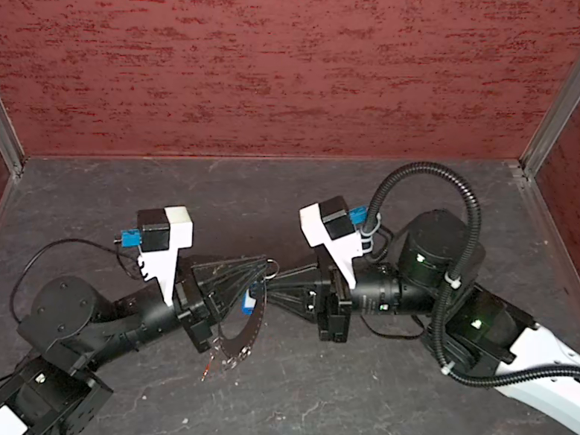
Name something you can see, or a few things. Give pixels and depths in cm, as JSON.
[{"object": "small keys bunch", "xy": [269, 346], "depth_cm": 95.2}]
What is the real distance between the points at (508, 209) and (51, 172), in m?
1.01
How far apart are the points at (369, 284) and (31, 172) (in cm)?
91.8
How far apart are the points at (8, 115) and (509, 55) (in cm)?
104.8
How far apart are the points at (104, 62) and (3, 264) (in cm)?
44.5
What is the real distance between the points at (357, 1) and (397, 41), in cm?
12.3
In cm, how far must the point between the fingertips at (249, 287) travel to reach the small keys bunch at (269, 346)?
39.9
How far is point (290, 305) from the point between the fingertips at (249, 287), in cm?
4.8
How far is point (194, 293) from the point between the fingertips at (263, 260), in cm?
8.9
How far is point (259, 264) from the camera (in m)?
0.56
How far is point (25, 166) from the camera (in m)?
1.25
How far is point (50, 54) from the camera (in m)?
1.06
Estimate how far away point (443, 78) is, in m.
1.10
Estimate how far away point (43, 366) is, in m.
0.52
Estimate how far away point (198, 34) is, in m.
1.02
